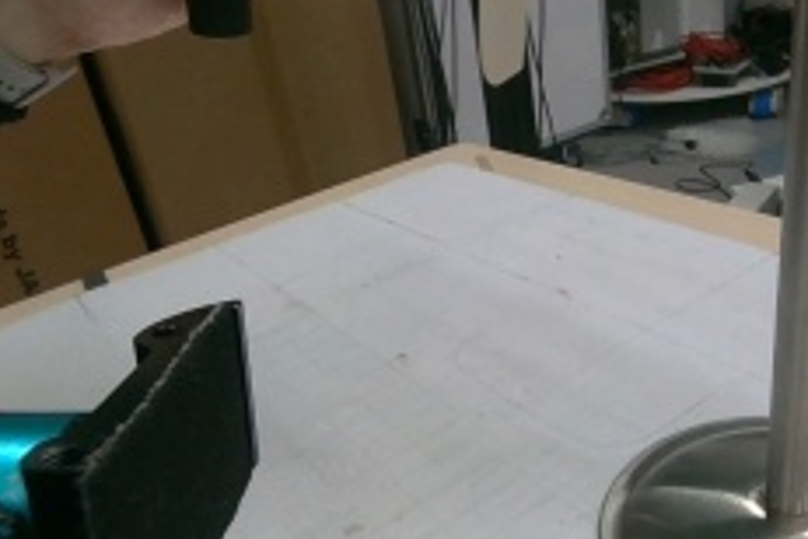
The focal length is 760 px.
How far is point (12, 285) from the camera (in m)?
1.875
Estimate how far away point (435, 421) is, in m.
0.403
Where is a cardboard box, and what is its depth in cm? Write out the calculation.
Pixel: (253, 117)
Endpoints: (120, 129), (383, 35)
Size in the image = √((383 − 120)² + (129 − 35)²) = 279 px
Physical size ≈ 73.7 cm
Depth = focal length × physical size / size in the image = 760 × 73.7 / 279 = 200.8 cm
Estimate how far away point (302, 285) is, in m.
0.591
